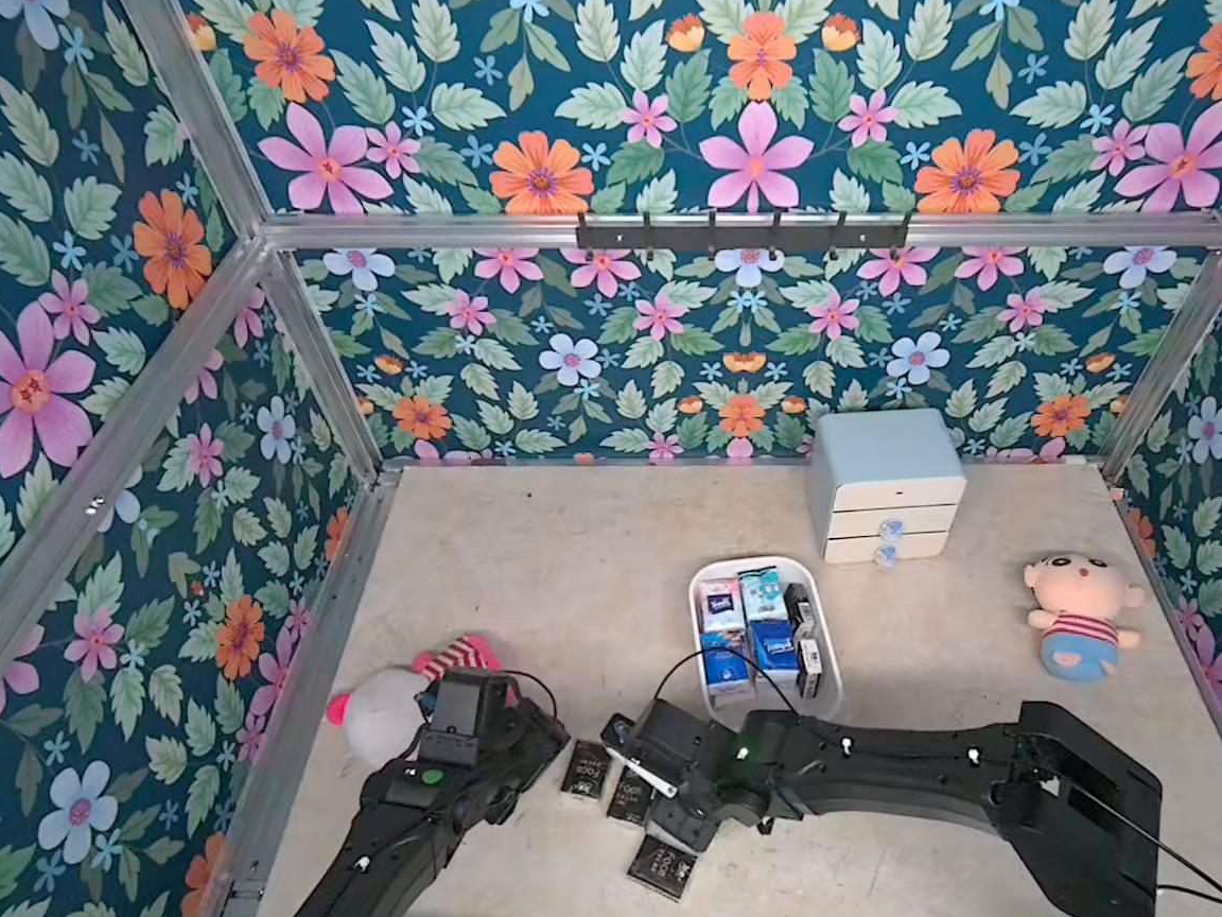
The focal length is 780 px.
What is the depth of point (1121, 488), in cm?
124.9
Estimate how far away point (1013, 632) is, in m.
1.03
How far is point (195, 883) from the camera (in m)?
0.88
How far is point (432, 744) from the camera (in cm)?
65.6
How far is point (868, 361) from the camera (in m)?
1.12
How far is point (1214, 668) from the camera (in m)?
1.04
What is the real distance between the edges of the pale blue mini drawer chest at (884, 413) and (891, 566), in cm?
21.0
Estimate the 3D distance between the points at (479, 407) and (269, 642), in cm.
43.8
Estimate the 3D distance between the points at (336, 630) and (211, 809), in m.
0.26
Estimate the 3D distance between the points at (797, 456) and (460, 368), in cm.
53.5
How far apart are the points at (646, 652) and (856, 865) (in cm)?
35.9
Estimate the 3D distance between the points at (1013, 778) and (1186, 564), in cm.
77.5
